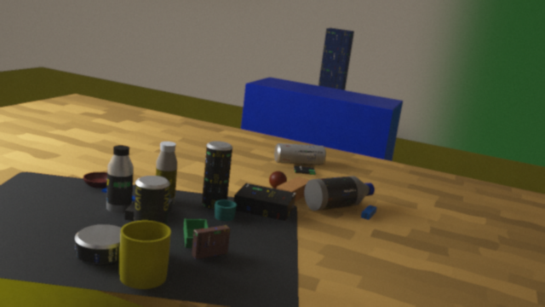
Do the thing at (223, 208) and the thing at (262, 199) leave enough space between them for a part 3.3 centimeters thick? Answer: No.
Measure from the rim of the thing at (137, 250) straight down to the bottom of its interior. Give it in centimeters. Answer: Roughly 7.4 centimeters.
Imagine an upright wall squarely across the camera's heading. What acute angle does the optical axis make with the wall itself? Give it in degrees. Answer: Roughly 74°.
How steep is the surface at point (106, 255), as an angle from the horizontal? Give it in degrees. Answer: Roughly 90°.
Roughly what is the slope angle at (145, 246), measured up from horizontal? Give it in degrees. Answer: Roughly 90°.
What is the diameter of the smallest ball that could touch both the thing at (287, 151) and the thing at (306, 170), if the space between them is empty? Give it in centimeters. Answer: Roughly 2.1 centimeters.
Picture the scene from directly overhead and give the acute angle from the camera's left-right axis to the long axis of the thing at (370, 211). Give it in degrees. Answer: Roughly 63°.
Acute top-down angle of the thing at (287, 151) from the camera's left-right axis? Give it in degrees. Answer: Roughly 11°.
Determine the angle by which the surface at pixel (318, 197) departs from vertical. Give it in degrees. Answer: Roughly 0°.
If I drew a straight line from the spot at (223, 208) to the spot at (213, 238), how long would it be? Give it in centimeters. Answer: Roughly 15.1 centimeters.
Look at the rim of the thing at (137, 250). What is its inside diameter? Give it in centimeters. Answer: Roughly 6.7 centimeters.
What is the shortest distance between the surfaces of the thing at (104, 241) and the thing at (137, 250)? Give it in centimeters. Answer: Roughly 2.1 centimeters.
